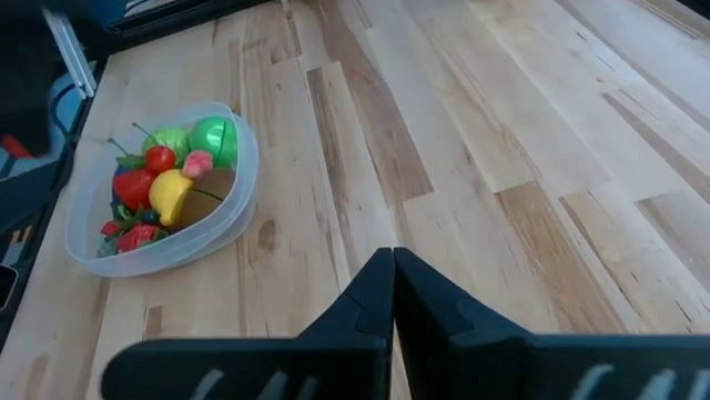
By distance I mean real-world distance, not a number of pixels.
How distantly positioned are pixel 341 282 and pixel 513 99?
24.7 centimetres

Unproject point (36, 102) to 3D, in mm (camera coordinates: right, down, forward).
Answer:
(-208, -64, 229)

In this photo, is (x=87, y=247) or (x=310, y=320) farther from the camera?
(x=87, y=247)

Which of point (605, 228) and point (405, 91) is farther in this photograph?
point (405, 91)

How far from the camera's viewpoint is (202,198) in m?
0.294

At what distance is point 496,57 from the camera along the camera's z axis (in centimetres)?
40.1

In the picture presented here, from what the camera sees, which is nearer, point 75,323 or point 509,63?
point 75,323

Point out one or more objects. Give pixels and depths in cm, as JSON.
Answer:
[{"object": "yellow lemon", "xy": [169, 195], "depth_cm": 31.1}, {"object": "tub", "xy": [227, 217], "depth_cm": 28.7}]

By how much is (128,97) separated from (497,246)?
0.529 metres

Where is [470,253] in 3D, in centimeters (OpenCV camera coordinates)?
(8.4, 3.9, 27.7)

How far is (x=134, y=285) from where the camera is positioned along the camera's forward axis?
12.69 inches

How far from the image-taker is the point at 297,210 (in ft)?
1.095

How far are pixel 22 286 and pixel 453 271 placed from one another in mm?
401

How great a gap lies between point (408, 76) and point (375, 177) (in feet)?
0.484

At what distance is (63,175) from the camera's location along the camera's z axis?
42.7 cm

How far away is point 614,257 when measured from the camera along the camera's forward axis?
0.836ft

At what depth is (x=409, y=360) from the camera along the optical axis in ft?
0.273

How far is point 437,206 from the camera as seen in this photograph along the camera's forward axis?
0.307m
